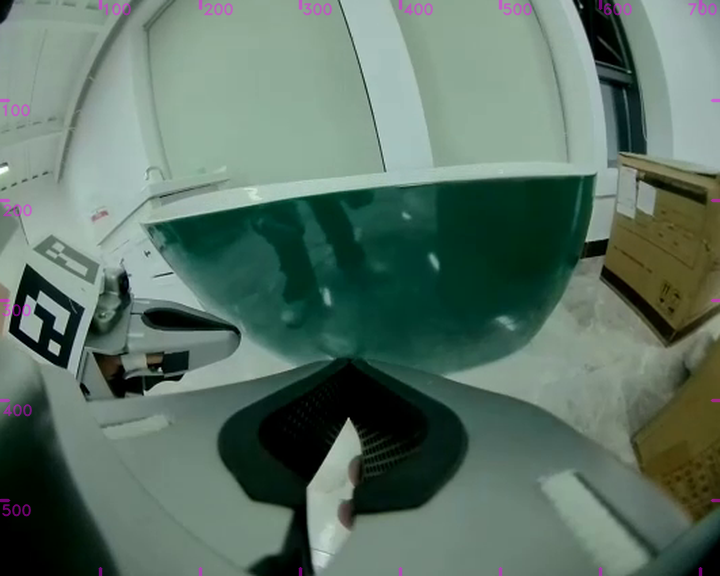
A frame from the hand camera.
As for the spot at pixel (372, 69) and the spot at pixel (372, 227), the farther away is the spot at pixel (372, 69).
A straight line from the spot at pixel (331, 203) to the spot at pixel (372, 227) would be 6.1 cm long.
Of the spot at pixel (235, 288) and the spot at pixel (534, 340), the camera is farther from the spot at pixel (534, 340).
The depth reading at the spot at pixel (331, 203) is 24.2 cm.
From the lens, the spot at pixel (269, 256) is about 29.6 cm away.
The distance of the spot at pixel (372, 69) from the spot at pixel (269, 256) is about 85.7 cm.
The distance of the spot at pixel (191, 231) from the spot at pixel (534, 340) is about 90.8 cm.
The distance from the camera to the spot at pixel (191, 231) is 26.0 cm.
